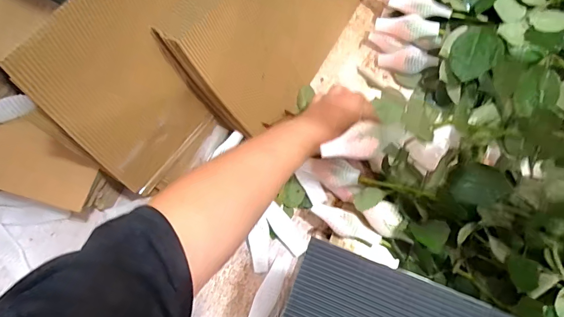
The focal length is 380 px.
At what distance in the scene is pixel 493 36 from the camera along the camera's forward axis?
0.464m

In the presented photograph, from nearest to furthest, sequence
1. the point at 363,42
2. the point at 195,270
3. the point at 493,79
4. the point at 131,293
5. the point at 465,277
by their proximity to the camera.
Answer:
the point at 131,293 → the point at 195,270 → the point at 465,277 → the point at 493,79 → the point at 363,42

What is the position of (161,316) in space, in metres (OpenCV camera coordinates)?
(-0.076, 0.099, 0.236)

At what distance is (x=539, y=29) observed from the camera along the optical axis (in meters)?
0.501

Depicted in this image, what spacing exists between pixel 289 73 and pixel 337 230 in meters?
0.226

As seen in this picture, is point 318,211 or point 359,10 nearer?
point 318,211

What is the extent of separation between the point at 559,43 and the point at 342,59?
0.280m

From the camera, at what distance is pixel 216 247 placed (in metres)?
0.304

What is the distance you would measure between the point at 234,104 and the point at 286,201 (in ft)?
0.466

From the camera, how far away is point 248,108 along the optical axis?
0.480m

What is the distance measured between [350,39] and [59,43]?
41.8 cm

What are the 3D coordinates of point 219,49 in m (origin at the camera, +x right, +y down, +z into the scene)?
(-0.069, -0.120, 0.412)

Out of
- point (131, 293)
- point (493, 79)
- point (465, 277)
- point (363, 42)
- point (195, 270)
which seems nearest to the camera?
point (131, 293)

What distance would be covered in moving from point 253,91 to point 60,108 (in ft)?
0.743

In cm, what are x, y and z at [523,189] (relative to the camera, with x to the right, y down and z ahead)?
(30.1, 3.9, 46.8)

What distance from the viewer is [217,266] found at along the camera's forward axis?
0.313 m

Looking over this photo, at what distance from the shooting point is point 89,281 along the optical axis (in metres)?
0.216

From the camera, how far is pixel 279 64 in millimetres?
505

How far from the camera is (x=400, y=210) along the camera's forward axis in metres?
0.428

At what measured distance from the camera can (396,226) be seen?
424 mm

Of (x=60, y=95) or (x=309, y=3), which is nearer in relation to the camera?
(x=60, y=95)

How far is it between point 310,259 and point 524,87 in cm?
36.9

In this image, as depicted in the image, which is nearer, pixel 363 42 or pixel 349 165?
pixel 349 165
